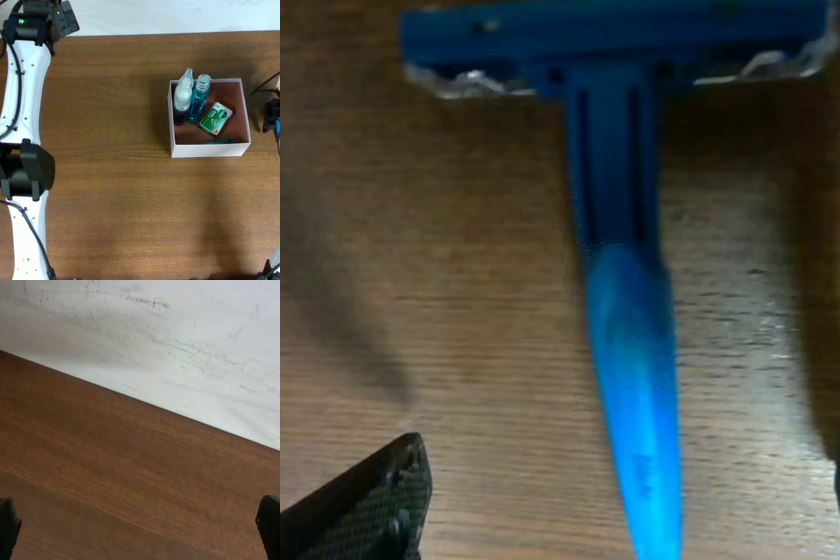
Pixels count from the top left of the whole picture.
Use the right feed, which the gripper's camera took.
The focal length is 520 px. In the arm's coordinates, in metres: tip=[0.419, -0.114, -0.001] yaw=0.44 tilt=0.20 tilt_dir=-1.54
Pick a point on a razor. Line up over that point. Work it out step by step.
Razor: at (624, 307)
Spot straight below the gripper: (617, 462)
Offset right in the picture ≈ 0.001 m
Offset up in the picture ≈ 0.047 m
Picture right, in the arm's axes = (cos(yaw), sin(yaw)) = (cos(0.44), sin(0.44)) = (0.905, 0.426)
Picture up, in the arm's axes = (-sin(yaw), cos(yaw)) = (-0.426, 0.905)
Move = offset right × picture right + offset up × picture up = 0.001 × (0.905, 0.426) + 0.047 × (-0.426, 0.905) = (-0.019, 0.043) m
New position = tip + move = (0.419, -0.114) + (-0.019, 0.043) = (0.400, -0.071) m
Distance to move = √((-0.019)² + 0.043²) = 0.047 m
Lined up before the move (within 0.02 m)? 0.047 ≥ 0.02, so no
